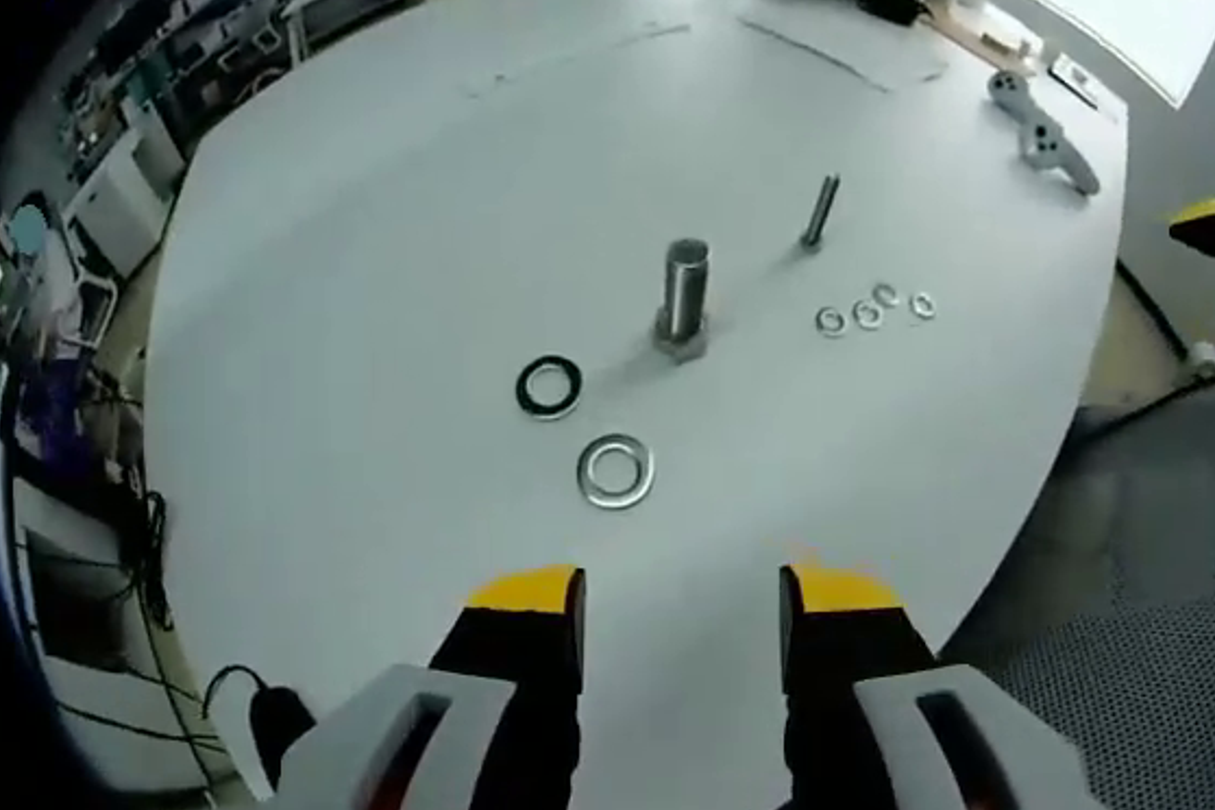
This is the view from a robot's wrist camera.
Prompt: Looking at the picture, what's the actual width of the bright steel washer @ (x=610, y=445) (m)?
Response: The bright steel washer @ (x=610, y=445) has a width of 0.036 metres.

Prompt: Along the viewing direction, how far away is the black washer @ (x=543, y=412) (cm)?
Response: In this image, the depth of the black washer @ (x=543, y=412) is roughly 22.4 centimetres.

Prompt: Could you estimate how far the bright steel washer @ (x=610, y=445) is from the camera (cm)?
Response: Relative to the camera, the bright steel washer @ (x=610, y=445) sits at a depth of 21.8 centimetres.

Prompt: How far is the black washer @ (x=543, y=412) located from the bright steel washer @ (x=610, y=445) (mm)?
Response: The bright steel washer @ (x=610, y=445) lies at a distance from the black washer @ (x=543, y=412) of about 38 millimetres.

